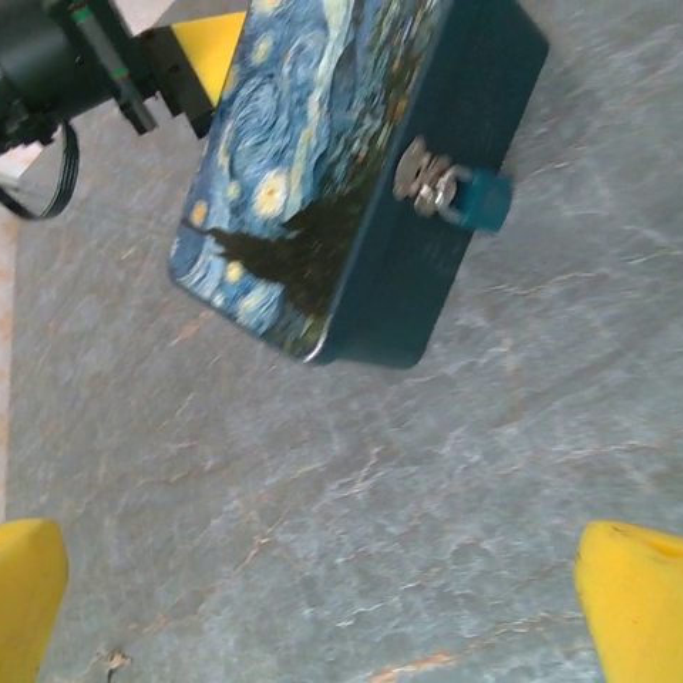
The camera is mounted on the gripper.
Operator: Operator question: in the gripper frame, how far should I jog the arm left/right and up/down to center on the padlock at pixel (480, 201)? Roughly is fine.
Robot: 7 cm right, 2 cm up.
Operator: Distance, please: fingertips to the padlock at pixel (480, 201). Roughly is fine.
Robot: Around 18 cm.
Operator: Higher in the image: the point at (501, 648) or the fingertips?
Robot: The fingertips.
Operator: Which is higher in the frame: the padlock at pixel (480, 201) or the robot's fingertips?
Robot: The padlock at pixel (480, 201).
